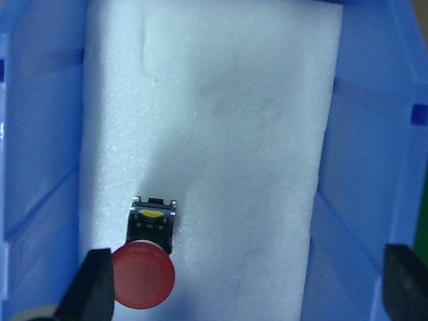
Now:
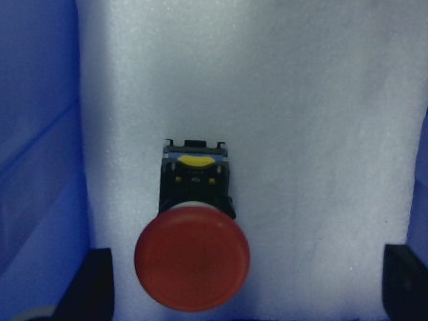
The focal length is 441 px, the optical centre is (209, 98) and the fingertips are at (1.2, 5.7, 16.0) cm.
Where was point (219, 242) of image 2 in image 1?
[156, 266]
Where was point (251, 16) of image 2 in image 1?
[197, 118]
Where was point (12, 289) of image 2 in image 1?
[29, 288]
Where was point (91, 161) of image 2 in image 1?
[84, 208]
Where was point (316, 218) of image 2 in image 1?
[239, 260]
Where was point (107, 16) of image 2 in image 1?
[102, 113]
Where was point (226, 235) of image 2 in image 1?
[160, 262]
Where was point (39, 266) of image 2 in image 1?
[45, 276]
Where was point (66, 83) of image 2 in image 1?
[71, 155]
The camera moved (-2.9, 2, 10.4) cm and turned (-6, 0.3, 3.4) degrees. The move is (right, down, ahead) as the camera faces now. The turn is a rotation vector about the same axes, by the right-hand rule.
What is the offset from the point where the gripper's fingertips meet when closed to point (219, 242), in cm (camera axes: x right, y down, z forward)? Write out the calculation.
In image 1: (156, 266)
Lens distortion: small
Without the rotation = (156, 266) rotated by (6, -0.3, -3.4) degrees = (164, 218)
Shift in x = 164 - 219 = -55 px
Pixels from centre = 164 - 209 = -45 px
Depth = (focal length * move right - pixels from centre * move ahead) / shift = (441 * (-2.9) - (-45) * 10.4) / (-55) = (-1278.9 - (-468)) / (-55) = -810.9 / (-55) = 14.7 cm
Right of the camera = (x - centre x) * depth / focal length = (219 - 209) * 14.7 / 441 = 0.3 cm
Down from the camera = (y - centre y) * depth / focal length = (242 - 98) * 14.7 / 441 = 4.8 cm
From the fingertips = (right, down, depth) - fingertips = (0.3, 4.8, 14.7) - (1.2, 5.7, 16.0) = (-0.9, -0.9, -1.3) cm
Is that point where the fingertips would close? maybe
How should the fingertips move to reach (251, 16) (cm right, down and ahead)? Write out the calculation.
In image 1: (197, 118)
Lens distortion: small
Without the rotation = (197, 118) rotated by (6, -0.3, -3.4) degrees = (195, 73)
Shift in y = 73 - 16 = 57 px
Pixels from centre = 73 - 98 = -25 px
Depth = (focal length * move down - pixels from centre * move ahead) / shift = (441 * 2 - (-25) * 10.4) / 57 = (882 - (-260)) / 57 = 1142 / 57 = 20.0 cm
Right of the camera = (x - centre x) * depth / focal length = (251 - 209) * 20.0 / 441 = 1.9 cm
Down from the camera = (y - centre y) * depth / focal length = (16 - 98) * 20.0 / 441 = -3.7 cm
From the fingertips = (right, down, depth) - fingertips = (1.9, -3.7, 20.0) - (1.2, 5.7, 16.0) = (0.7, -9.4, 4.0) cm
Is that point where the fingertips would close? no
